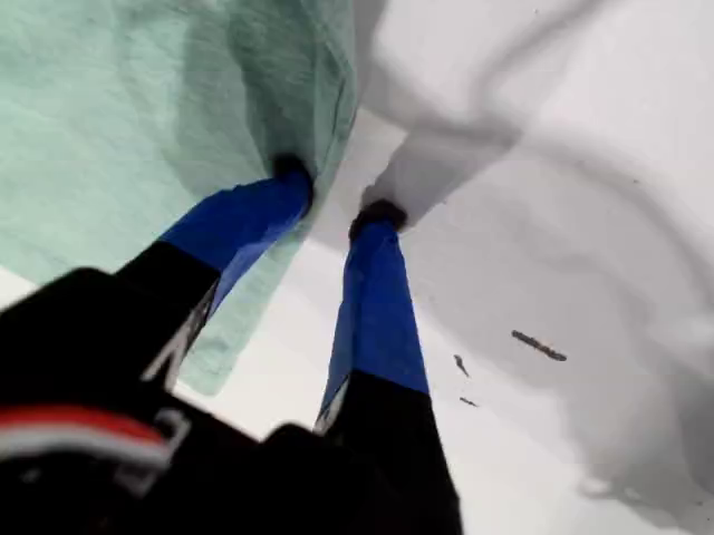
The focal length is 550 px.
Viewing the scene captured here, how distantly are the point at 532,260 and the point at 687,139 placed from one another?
5.2 centimetres

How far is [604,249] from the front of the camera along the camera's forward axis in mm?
156

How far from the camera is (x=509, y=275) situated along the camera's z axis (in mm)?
174

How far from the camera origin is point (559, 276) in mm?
167

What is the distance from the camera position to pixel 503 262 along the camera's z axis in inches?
6.75

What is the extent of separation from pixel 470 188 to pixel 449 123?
2.1cm

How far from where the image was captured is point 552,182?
14.9cm

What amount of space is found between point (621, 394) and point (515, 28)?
0.420ft

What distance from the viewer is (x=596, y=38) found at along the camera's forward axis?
12.4 cm

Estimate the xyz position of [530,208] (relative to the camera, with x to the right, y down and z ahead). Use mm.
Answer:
(50, -17, 156)

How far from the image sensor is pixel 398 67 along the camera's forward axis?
144 millimetres

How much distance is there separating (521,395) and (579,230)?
0.079 m

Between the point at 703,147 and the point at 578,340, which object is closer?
the point at 703,147

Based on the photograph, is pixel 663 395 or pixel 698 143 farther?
pixel 663 395

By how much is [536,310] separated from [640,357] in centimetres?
3.5

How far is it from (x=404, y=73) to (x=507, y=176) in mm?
40

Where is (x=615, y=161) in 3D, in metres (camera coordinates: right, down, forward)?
(0.066, -0.027, 0.139)

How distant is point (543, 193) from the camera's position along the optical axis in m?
0.151

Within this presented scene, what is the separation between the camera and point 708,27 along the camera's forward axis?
4.53 inches

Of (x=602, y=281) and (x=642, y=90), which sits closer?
(x=642, y=90)

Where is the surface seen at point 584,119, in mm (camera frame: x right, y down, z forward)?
(57, -36, 135)
